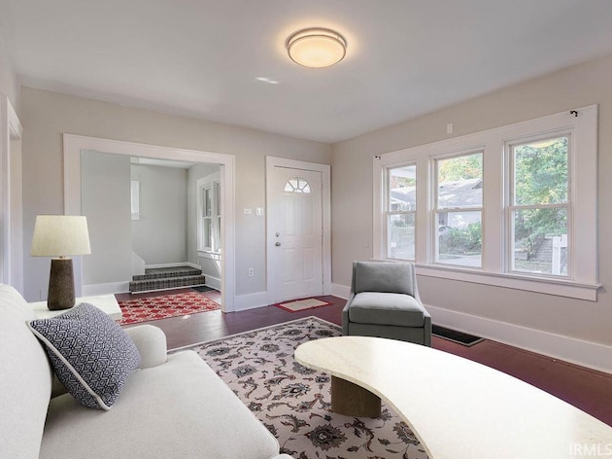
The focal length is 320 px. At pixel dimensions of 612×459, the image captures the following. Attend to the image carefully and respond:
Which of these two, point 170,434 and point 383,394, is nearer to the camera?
point 170,434

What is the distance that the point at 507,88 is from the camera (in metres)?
3.15

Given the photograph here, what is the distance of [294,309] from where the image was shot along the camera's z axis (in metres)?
4.42

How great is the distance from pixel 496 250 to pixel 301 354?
2.51 metres

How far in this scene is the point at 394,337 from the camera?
110 inches

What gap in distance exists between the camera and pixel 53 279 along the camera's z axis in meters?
2.06

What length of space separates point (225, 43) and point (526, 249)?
10.7 feet

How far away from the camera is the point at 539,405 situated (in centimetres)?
127

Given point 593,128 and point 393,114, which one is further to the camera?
point 393,114

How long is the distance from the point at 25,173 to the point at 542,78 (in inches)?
192

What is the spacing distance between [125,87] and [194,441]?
10.4 feet

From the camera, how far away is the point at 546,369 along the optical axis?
2646mm

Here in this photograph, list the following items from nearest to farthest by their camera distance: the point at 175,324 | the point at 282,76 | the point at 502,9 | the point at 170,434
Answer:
the point at 170,434 < the point at 502,9 < the point at 282,76 < the point at 175,324

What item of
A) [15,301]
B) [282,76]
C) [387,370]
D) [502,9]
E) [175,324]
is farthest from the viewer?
[175,324]

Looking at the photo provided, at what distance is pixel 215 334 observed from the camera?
348cm

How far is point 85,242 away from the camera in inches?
84.8

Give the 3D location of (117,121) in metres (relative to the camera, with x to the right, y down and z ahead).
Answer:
(-2.05, -1.18, 3.48)

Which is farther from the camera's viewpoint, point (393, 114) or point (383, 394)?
point (393, 114)

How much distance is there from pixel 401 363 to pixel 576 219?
227cm

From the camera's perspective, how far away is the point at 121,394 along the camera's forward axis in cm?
132

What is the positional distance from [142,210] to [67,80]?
4.46 m

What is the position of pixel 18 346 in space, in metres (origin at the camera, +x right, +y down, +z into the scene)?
(-0.89, 0.36, 1.00)

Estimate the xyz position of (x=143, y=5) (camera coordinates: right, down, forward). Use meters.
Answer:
(-0.99, -1.36, 1.95)
